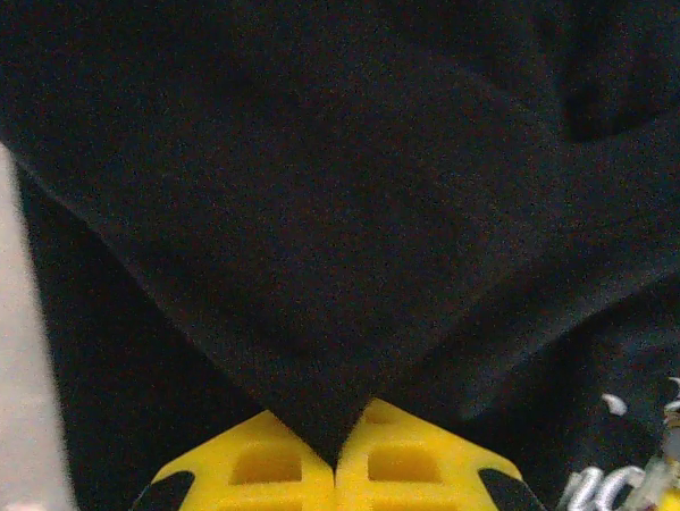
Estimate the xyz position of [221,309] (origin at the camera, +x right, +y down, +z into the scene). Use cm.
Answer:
(-2.5, 1.2, 9.5)

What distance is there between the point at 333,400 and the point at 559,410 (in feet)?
0.308

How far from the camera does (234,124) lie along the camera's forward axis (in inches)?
3.90

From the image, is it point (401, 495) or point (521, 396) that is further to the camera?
point (521, 396)

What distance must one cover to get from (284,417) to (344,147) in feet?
0.205

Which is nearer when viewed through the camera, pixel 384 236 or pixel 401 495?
pixel 401 495

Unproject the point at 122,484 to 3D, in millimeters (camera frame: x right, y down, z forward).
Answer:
(-54, 57, 109)

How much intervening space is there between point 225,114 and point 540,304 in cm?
9.9

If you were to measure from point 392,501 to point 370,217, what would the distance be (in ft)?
0.208

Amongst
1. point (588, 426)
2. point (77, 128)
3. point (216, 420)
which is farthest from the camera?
point (588, 426)

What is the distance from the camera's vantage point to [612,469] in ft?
0.504

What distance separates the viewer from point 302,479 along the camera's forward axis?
0.062 metres

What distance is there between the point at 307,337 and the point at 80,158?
61 millimetres

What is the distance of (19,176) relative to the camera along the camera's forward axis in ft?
0.322

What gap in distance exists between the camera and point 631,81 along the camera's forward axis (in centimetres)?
14.6

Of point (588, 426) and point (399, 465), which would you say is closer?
point (399, 465)

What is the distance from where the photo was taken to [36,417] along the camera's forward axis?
0.104 m

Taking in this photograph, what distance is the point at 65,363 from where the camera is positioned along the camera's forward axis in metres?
0.104

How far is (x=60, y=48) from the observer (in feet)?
0.295

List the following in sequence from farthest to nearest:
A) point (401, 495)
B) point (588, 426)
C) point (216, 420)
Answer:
point (588, 426) > point (216, 420) > point (401, 495)

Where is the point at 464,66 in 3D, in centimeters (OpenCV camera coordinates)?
(3.4, -5.2, 12.3)

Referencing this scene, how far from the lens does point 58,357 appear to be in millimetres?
103

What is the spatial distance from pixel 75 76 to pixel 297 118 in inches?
1.88
